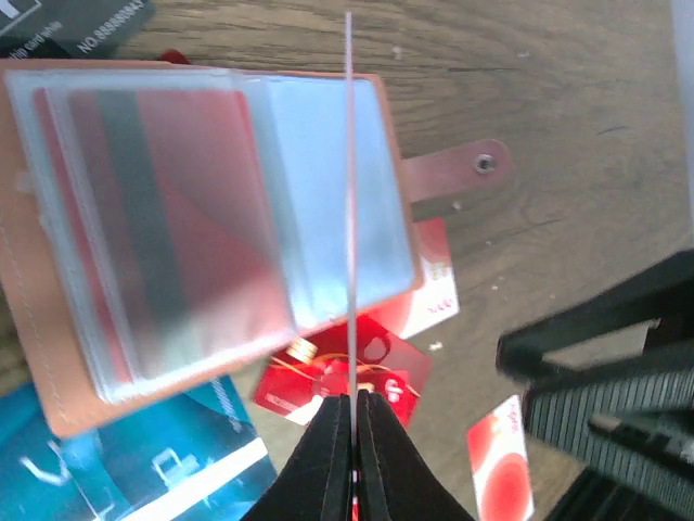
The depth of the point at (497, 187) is 26 cm.
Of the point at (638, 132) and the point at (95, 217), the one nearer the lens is the point at (95, 217).
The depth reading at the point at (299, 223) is 16 cm.
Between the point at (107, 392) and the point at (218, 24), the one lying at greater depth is the point at (218, 24).
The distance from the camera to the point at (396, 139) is 21 cm.
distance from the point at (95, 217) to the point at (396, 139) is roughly 14 cm
